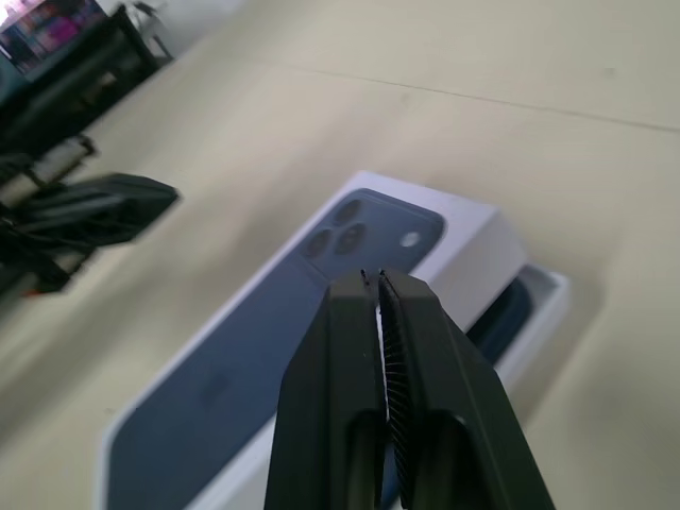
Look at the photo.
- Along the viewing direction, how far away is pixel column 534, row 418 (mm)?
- 136 mm.
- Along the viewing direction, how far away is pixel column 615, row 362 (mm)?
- 135 mm.
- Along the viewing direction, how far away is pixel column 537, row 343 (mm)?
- 146 mm.
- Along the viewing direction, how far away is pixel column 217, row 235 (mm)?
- 285 mm.
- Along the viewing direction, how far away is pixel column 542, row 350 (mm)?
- 145 mm.
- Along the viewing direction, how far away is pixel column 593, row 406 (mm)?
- 131 mm.
